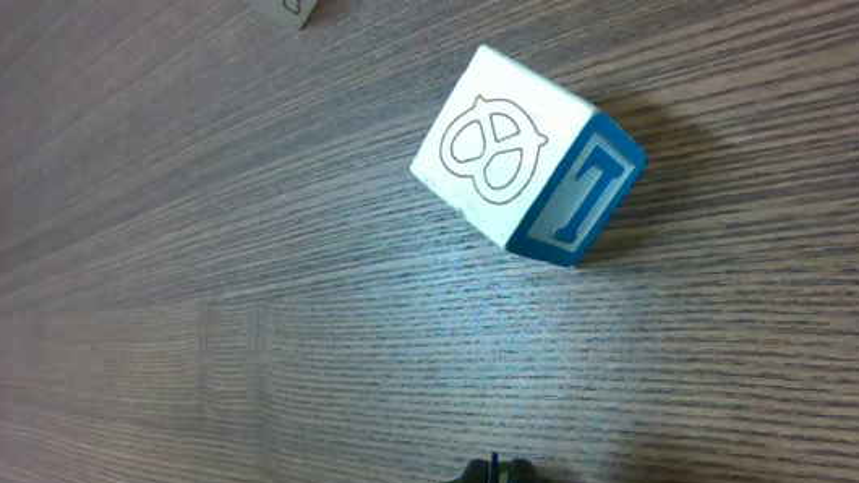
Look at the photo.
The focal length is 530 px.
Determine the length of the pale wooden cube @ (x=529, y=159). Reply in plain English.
It's about 4.1 cm long.
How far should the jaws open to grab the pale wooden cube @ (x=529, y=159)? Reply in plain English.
2.8 cm
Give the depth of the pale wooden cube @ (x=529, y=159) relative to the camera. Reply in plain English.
Close to 9.3 cm.
